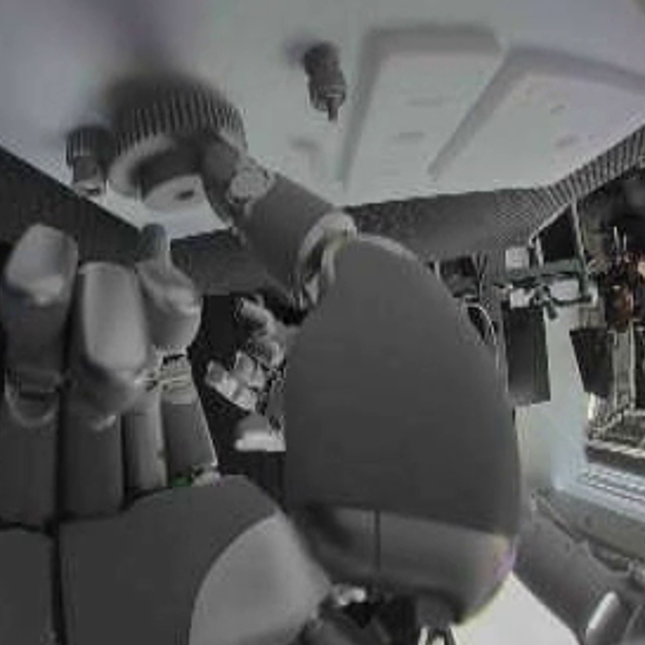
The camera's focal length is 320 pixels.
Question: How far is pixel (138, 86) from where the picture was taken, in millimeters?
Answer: 90

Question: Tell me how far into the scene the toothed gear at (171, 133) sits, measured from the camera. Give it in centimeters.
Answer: 10

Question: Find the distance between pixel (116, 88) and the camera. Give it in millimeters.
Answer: 87

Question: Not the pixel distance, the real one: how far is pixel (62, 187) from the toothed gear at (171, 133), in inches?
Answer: 4

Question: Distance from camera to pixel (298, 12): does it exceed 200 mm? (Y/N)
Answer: N

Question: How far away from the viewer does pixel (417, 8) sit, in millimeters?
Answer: 84

